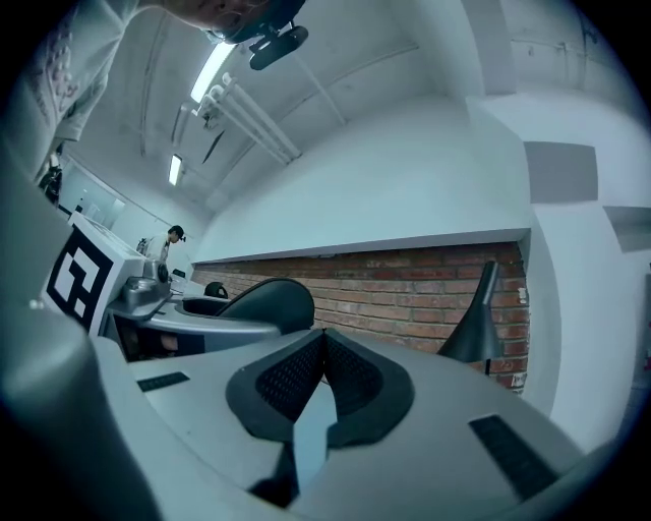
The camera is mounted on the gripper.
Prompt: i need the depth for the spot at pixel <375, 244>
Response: 0.697 m

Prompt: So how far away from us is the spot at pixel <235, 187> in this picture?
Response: 3.135 m

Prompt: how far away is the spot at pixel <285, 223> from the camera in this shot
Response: 1.241 m

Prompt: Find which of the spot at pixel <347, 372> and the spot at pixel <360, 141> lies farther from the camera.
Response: the spot at pixel <360, 141>

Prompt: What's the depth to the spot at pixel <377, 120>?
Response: 1.186 m

